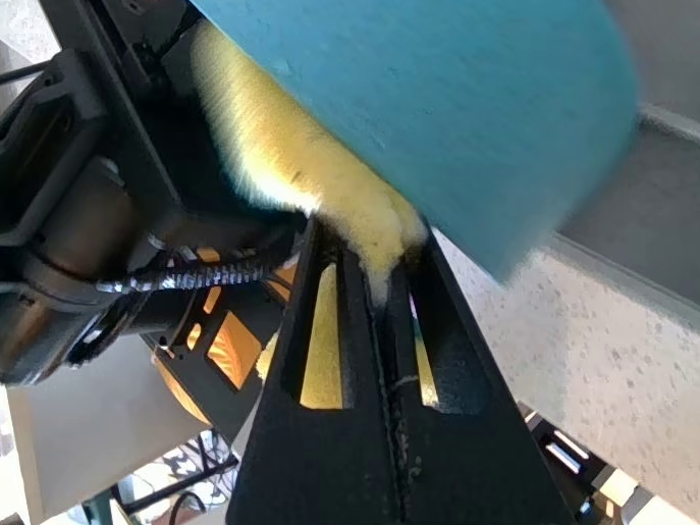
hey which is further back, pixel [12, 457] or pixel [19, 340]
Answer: pixel [12, 457]
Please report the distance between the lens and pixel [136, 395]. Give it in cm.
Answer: ~181.6 centimetres
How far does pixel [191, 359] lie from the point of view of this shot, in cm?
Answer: ~63.0 centimetres
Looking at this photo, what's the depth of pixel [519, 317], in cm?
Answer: ~37.1 centimetres
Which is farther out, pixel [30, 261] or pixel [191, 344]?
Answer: pixel [191, 344]
